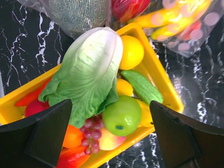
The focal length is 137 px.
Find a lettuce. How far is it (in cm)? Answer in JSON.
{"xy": [87, 70], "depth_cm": 21.5}
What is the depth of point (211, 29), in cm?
31.1
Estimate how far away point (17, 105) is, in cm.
33.6
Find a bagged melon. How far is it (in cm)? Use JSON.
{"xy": [78, 14], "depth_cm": 25.2}
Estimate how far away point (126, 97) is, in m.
0.270
